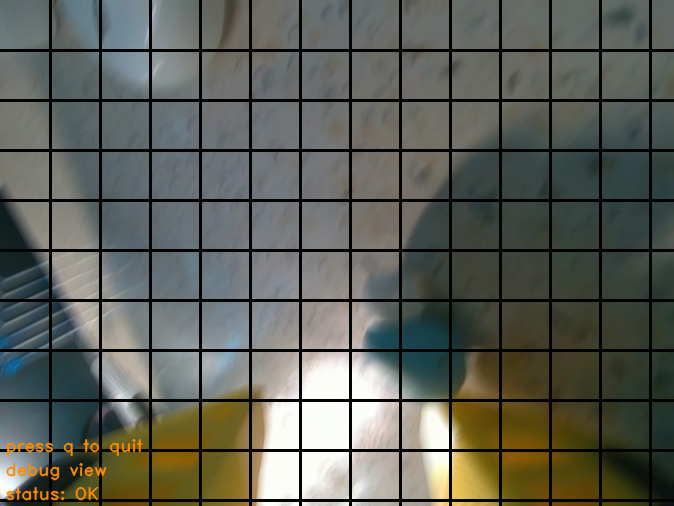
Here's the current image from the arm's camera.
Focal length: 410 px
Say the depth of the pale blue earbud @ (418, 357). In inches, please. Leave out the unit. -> 3.0
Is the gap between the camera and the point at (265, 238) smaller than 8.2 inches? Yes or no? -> Yes
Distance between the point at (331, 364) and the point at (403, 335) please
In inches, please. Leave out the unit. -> 1.9
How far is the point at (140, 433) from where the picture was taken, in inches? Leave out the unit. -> 2.8
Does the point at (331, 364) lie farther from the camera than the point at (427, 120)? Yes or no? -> Yes
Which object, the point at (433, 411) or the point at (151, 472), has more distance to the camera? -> point at (433, 411)
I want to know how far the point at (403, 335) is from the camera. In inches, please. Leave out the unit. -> 3.2
